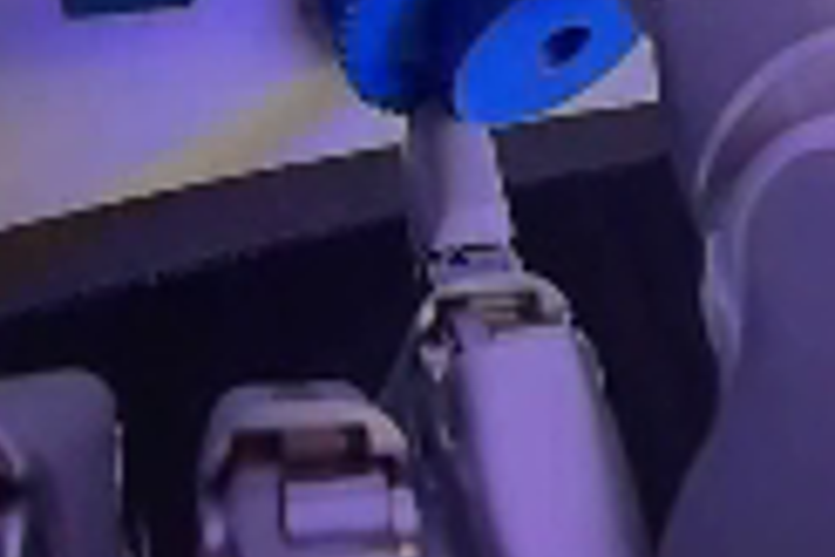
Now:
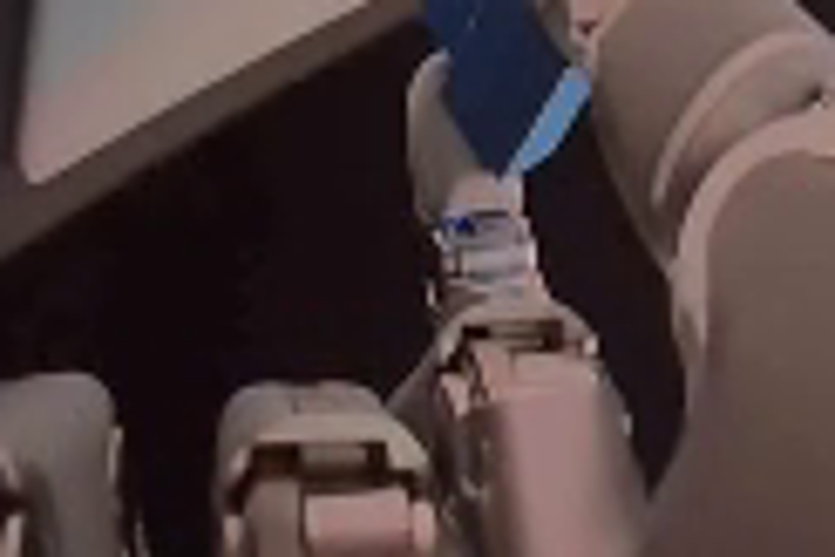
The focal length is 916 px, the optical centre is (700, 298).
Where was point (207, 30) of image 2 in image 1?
[133, 126]
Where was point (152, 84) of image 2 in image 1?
[63, 181]
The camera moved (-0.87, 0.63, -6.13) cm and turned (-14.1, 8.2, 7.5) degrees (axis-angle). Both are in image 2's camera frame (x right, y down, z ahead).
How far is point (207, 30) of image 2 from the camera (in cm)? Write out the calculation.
In image 1: (133, 126)
Lens distortion: too large to triangulate
Estimated depth: about 16.3 cm
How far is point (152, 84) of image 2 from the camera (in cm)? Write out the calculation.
In image 1: (63, 181)
Lens distortion: too large to triangulate
Estimated depth: about 16.3 cm
